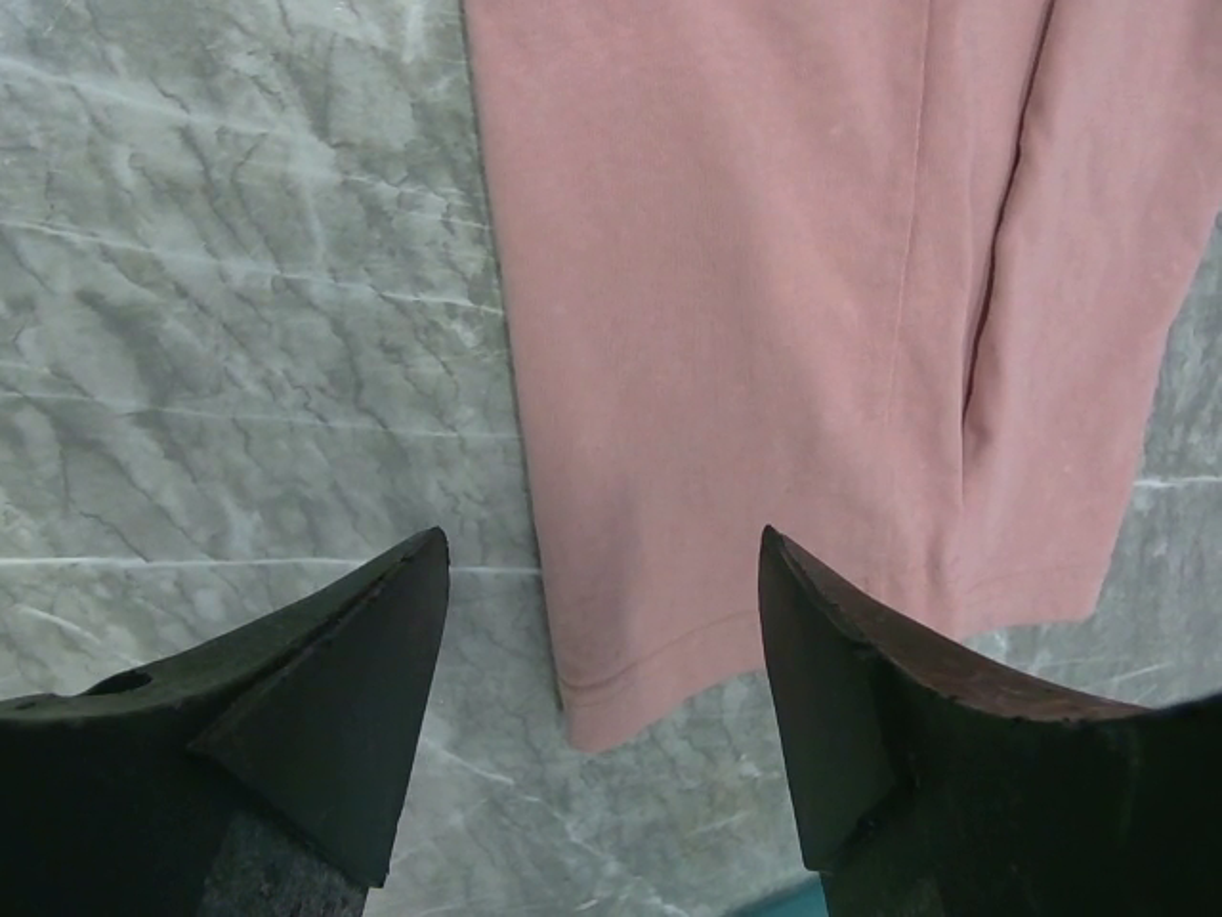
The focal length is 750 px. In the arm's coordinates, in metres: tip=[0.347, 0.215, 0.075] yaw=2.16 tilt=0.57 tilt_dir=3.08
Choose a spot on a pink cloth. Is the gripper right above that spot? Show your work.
Pink cloth: at (850, 258)
Spot straight below the gripper: (527, 439)
Gap right in the image ≈ 0.095 m
Gap up in the image ≈ 0.041 m
Image right, in the arm's axes = (cos(yaw), sin(yaw)) = (cos(2.16), sin(2.16)) = (-0.556, 0.831)
Image up, in the arm's axes = (-sin(yaw), cos(yaw)) = (-0.831, -0.556)
Move = gap right * image right + gap up * image up = 0.095 * (-0.556, 0.831) + 0.041 * (-0.831, -0.556) = (-0.087, 0.056) m
New position = tip + move = (0.347, 0.215) + (-0.087, 0.056) = (0.260, 0.271) m
Distance to move = sqrt((-0.087)^2 + 0.056^2) = 0.103 m
Lined up (within 0.02 m)? 0.103 >= 0.02, so no
